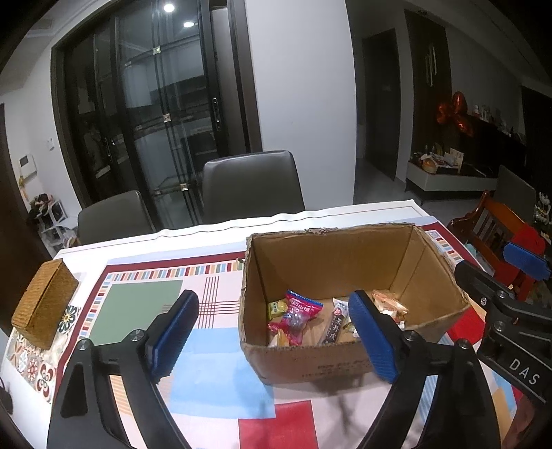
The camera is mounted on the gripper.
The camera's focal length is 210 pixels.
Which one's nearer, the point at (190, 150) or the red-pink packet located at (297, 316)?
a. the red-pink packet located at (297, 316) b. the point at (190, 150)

a

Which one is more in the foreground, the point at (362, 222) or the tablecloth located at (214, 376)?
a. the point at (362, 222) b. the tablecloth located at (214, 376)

b

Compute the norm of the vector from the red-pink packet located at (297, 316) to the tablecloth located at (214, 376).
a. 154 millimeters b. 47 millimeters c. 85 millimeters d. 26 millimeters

a

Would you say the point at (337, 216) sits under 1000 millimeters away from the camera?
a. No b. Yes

b

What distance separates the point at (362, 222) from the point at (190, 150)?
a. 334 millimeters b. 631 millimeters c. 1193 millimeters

c

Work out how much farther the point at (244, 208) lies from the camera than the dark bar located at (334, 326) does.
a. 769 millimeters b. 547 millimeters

b

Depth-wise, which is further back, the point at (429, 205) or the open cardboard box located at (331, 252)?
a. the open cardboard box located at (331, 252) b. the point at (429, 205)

b

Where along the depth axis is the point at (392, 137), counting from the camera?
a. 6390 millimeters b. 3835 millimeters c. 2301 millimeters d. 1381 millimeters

c

